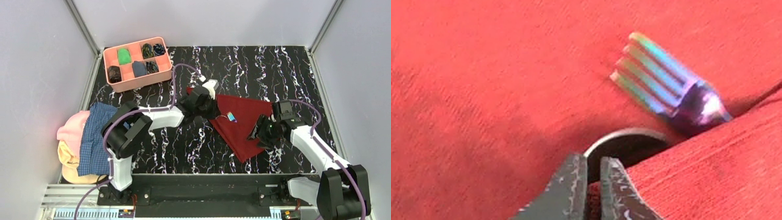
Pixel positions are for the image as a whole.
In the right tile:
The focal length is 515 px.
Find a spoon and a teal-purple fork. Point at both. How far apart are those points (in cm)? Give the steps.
Spoon: pixel (629, 141), depth ≈ 18.8 cm
Teal-purple fork: pixel (666, 83), depth ≈ 20.5 cm
Difference in the image plane ≈ 2.7 cm
Depth difference = 20.5 − 18.8 = 1.7 cm
Total distance = √(difference in the image plane² + depth difference²) = √(2.7² + 1.7²) = 3.2 cm
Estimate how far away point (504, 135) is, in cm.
18.1
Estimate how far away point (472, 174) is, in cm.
17.6
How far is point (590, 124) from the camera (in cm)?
19.5
